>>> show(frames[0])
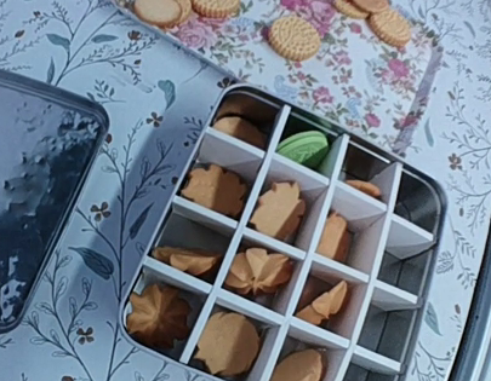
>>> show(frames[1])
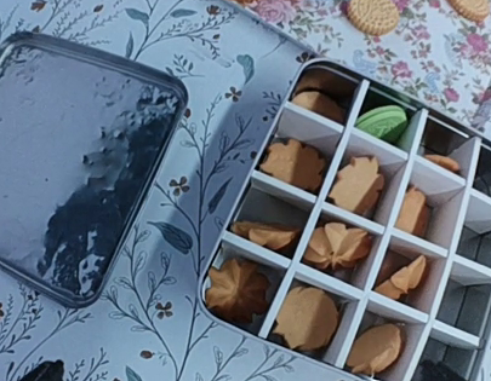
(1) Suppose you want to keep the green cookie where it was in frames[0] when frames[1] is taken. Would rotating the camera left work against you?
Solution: yes
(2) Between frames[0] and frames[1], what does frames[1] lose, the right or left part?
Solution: right
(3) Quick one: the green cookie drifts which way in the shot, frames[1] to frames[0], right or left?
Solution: left
